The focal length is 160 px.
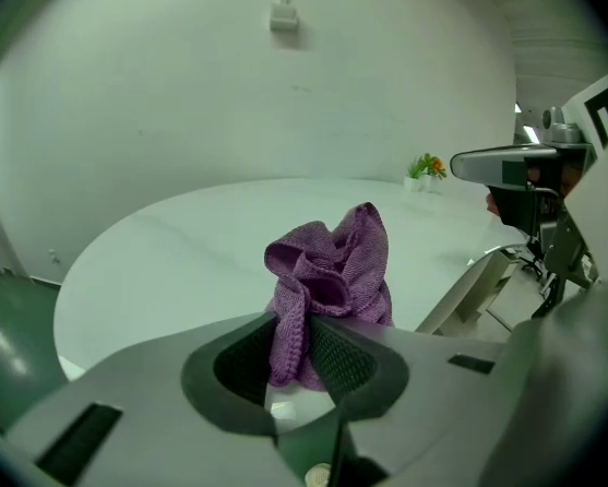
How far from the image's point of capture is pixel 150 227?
24.2 centimetres

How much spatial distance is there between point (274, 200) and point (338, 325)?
1.114ft

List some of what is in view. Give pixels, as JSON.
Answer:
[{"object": "cloth", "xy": [336, 272]}]

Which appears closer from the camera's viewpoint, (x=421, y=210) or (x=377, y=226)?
(x=377, y=226)

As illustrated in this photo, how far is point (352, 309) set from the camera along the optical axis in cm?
10.4

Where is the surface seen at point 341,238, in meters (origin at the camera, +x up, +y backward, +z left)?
(0.003, -0.117, -0.027)

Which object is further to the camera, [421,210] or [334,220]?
[421,210]

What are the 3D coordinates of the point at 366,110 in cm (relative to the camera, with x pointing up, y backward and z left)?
(50.1, -50.6, -25.0)

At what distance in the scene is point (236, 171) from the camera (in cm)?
53.2

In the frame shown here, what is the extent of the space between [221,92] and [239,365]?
2.205 ft

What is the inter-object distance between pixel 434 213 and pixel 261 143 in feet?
1.897

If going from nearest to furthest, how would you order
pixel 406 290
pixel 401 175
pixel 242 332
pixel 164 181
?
pixel 242 332 < pixel 406 290 < pixel 164 181 < pixel 401 175

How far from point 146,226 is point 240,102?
18.81 inches

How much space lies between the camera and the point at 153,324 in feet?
0.363

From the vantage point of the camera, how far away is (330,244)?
11.5cm

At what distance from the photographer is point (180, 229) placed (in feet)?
0.806

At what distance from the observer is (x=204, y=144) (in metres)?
0.452

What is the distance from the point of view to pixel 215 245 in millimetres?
219
